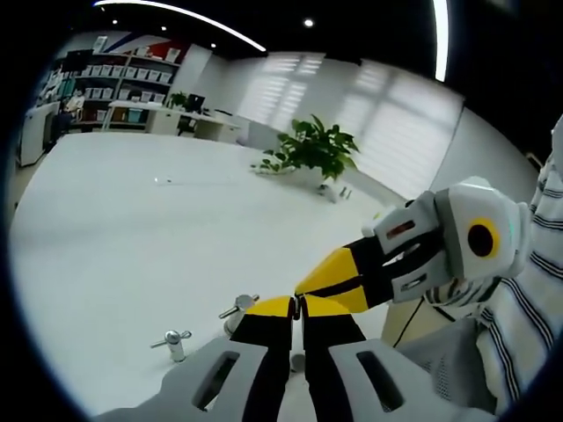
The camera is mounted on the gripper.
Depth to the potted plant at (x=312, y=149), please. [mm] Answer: 843 mm
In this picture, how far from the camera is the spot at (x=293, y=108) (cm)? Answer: 280.9 cm
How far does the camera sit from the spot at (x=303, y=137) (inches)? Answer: 34.8 in
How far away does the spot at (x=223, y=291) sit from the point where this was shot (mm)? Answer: 233 mm
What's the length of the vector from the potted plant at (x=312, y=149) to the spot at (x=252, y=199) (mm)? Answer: 456 mm
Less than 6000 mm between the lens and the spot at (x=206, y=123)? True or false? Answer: true
